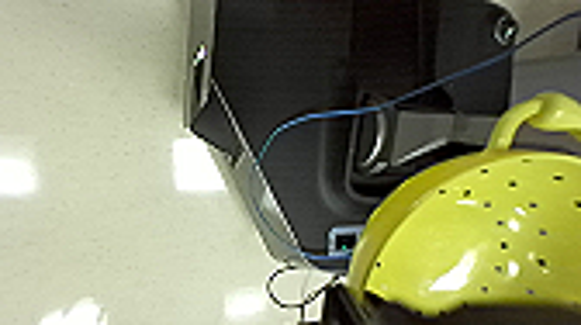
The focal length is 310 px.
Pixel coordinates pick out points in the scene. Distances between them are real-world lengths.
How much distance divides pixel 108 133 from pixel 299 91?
466mm

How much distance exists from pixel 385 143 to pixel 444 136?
0.080 metres

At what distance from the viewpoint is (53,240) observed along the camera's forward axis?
70.5 centimetres

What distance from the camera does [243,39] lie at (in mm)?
480

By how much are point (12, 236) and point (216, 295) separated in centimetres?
48.0

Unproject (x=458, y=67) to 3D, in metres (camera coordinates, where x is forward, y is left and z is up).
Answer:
(0.635, -0.340, 0.193)

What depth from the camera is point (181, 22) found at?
27.77 inches

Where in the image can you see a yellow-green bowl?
[475, 243]

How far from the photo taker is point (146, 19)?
0.686 metres

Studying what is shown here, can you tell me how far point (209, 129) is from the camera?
49.4 cm

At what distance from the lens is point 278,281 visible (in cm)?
89.5

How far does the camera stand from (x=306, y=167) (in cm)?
49.6

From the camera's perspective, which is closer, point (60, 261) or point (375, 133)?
point (375, 133)

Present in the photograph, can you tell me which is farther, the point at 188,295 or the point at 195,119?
the point at 188,295

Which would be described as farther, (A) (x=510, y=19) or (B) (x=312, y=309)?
(B) (x=312, y=309)

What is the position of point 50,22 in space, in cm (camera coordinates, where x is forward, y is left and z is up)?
(64.0, 49.1, 28.7)

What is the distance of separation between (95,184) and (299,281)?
1.959 ft

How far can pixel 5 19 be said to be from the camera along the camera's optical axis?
2.026 feet
